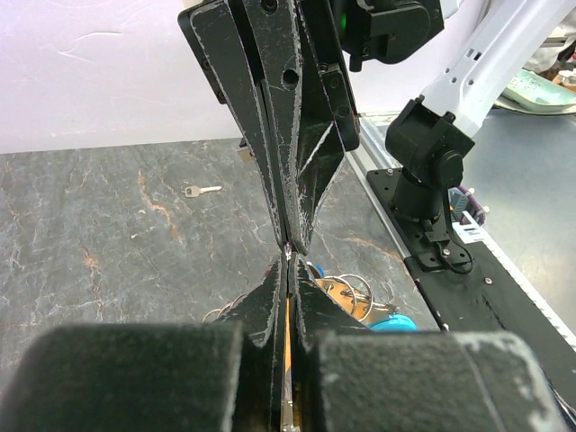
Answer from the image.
more distant of the spot at pixel (436, 58) / the spot at pixel (322, 167):
The spot at pixel (436, 58)
more distant of the spot at pixel (227, 70) / the spot at pixel (133, 55):
The spot at pixel (133, 55)
more distant of the spot at pixel (528, 202) / the spot at pixel (332, 163):
The spot at pixel (528, 202)
camera depth of the spot at pixel (44, 84):
561 mm
straight-line distance the spot at pixel (133, 55) to the spot at pixel (322, 167):
507 mm
